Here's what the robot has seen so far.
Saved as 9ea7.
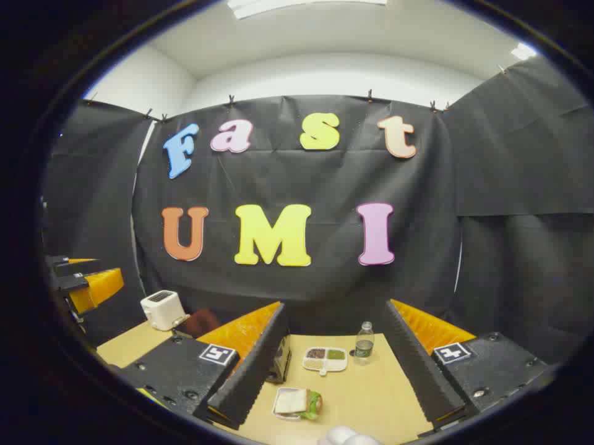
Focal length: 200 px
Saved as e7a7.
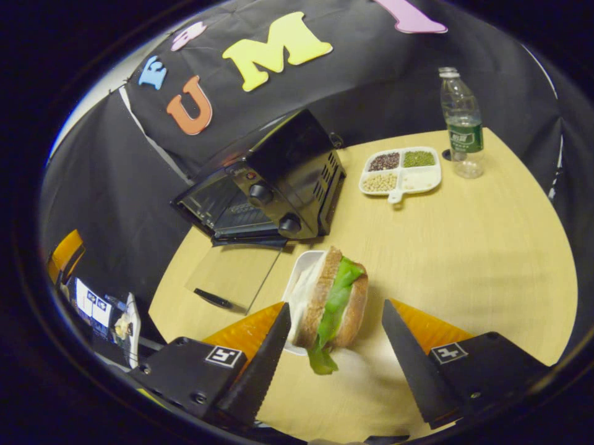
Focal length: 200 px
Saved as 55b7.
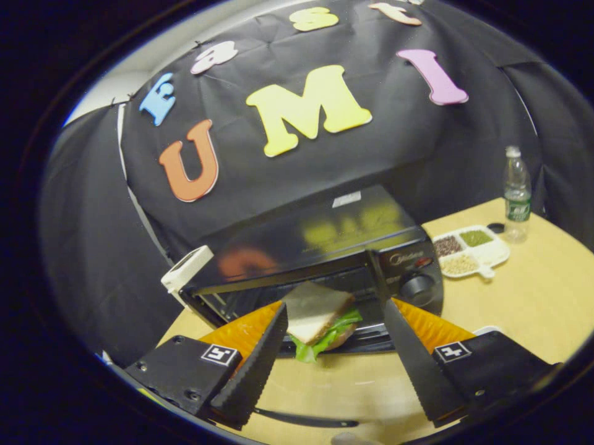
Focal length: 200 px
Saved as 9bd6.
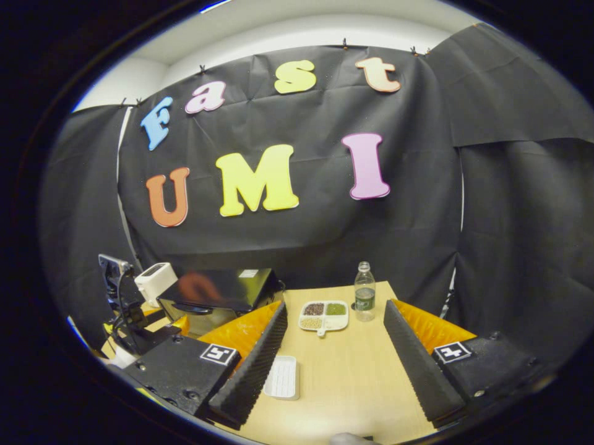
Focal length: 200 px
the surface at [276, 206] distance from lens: 0.807 metres
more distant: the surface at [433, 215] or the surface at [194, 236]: the surface at [194, 236]
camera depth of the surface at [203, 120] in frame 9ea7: 0.978 metres
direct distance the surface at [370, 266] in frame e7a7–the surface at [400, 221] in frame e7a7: 0.094 metres
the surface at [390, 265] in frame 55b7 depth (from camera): 0.163 metres
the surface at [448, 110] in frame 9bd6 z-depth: 0.532 metres
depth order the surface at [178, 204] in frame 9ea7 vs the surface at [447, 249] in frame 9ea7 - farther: the surface at [178, 204] in frame 9ea7
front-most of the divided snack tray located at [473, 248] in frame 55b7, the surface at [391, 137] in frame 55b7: the divided snack tray located at [473, 248] in frame 55b7
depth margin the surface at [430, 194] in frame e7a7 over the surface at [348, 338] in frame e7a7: 0.138 metres
